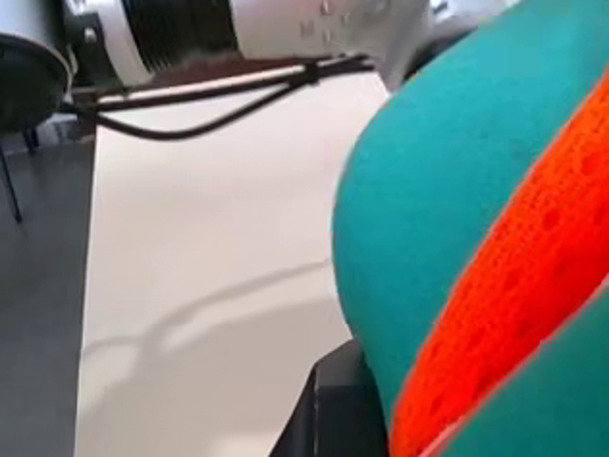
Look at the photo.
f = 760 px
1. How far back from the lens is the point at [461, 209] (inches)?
Close to 2.6 in.
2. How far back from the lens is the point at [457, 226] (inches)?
About 2.6 in from the camera.
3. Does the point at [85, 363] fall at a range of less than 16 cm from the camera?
No.
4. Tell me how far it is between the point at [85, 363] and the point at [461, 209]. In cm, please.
About 33.7 cm, straight-line.
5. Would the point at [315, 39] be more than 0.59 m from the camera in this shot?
No.
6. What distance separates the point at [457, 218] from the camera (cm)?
6.6 cm.
